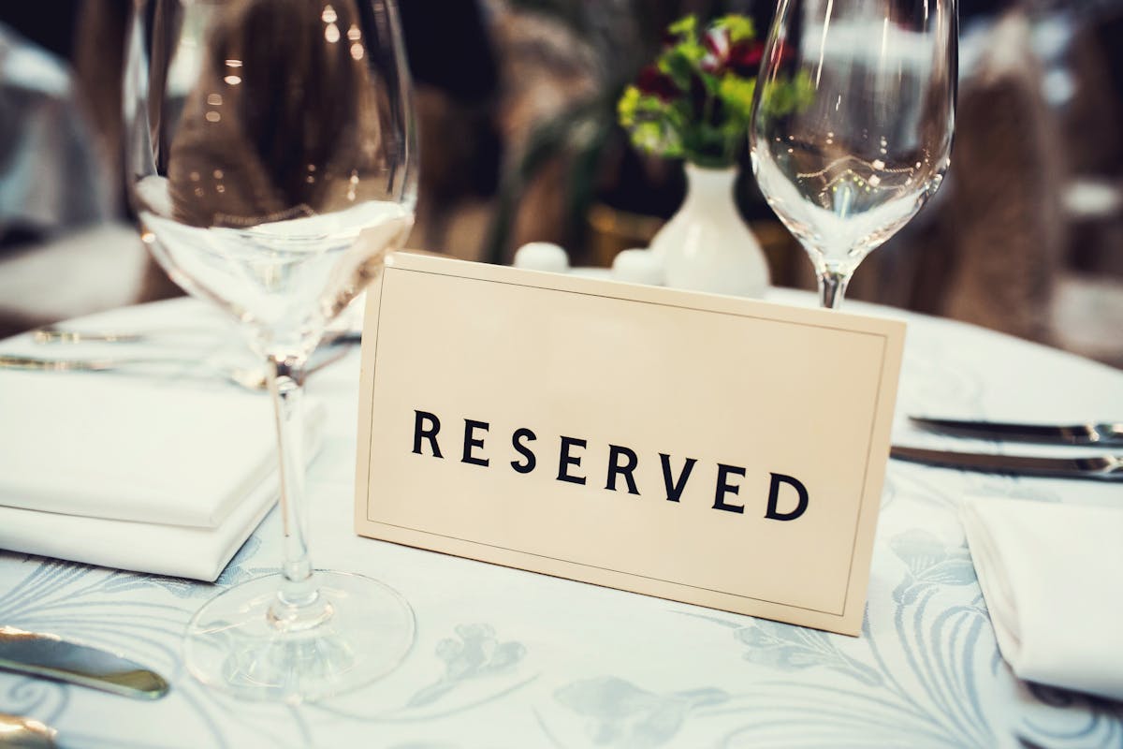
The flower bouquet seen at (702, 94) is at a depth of sixty-five centimetres.
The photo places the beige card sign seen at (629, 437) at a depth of forty-five centimetres.
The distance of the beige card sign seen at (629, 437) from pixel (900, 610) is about twelve centimetres.
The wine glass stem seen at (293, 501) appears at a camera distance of forty-two centimetres.
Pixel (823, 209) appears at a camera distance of fifty centimetres.
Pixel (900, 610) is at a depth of forty-five centimetres.
